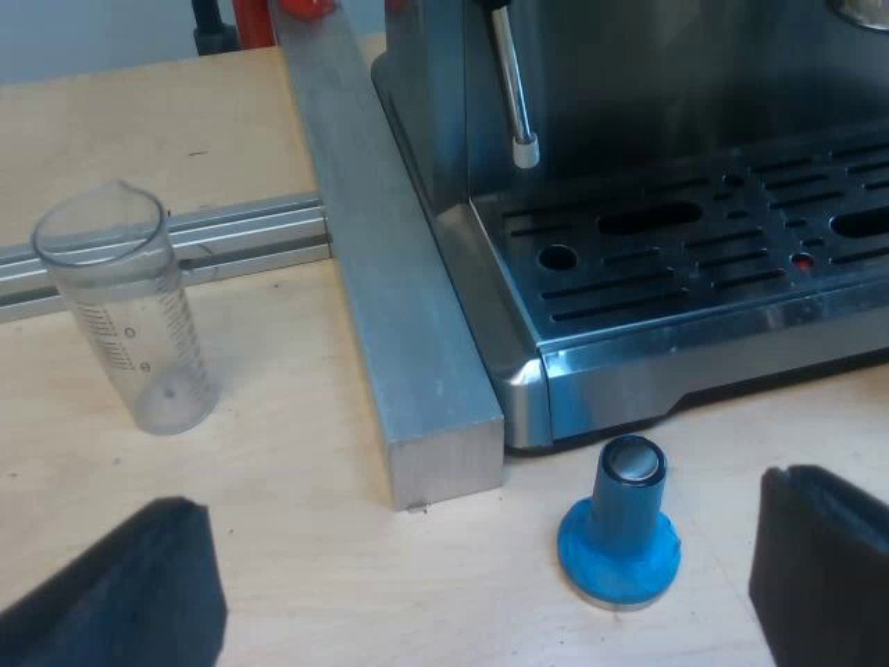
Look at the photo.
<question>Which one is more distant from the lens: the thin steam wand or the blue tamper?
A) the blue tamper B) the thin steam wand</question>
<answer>B</answer>
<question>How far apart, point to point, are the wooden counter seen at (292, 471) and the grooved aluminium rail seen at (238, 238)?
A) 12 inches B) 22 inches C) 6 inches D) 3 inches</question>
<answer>C</answer>
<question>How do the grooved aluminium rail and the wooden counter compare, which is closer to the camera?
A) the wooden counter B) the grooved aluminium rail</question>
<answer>A</answer>
